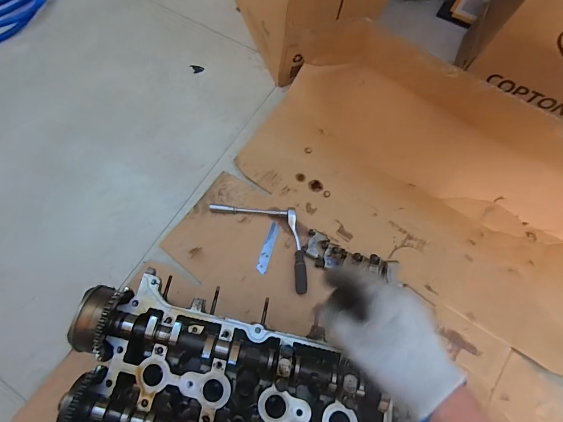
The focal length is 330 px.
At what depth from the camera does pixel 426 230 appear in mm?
630

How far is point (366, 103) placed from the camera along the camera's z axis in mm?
658

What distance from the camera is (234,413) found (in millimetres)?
435

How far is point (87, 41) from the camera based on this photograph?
763 mm

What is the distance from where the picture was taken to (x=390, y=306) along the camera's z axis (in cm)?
31.2

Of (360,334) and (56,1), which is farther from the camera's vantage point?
(56,1)

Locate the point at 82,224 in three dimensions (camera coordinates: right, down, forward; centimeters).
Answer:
(-36.0, 2.5, 56.0)

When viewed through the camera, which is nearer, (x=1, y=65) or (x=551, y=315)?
(x=551, y=315)

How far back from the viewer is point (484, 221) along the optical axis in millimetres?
648

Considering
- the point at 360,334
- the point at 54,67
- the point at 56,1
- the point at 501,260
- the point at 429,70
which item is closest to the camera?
the point at 360,334

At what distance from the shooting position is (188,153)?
641 mm

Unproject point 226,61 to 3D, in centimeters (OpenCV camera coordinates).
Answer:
(-13.1, -34.9, 75.8)

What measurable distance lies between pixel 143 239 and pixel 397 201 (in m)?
0.475

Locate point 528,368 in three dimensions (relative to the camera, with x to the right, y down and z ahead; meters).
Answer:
(0.377, 0.242, 0.547)

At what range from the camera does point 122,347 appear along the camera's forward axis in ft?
1.281

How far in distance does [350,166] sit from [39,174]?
60.5 cm

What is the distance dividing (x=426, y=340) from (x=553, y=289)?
45.2 cm

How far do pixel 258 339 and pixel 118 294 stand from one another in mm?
183

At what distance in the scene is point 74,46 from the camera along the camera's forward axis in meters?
0.743

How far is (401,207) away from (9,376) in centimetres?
70.7

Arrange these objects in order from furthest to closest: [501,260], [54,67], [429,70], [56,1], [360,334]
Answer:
[56,1], [54,67], [501,260], [429,70], [360,334]

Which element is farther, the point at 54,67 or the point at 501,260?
the point at 54,67

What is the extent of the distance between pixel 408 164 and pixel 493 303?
279mm
